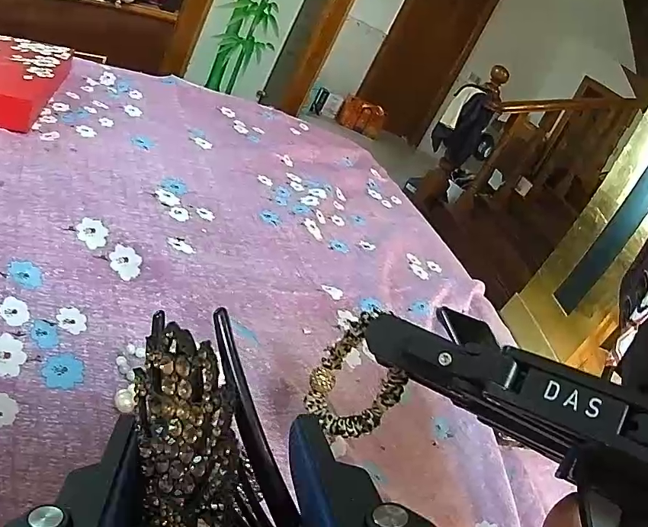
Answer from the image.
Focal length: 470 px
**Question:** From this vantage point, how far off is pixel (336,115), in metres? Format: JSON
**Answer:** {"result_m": 4.40}

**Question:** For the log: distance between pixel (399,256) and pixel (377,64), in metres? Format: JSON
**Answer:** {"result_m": 4.32}

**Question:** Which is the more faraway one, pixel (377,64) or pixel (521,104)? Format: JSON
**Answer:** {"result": "pixel (377,64)"}

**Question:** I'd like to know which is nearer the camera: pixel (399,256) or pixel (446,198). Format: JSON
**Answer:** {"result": "pixel (399,256)"}

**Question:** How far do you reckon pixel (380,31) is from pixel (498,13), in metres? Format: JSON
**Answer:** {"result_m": 1.37}

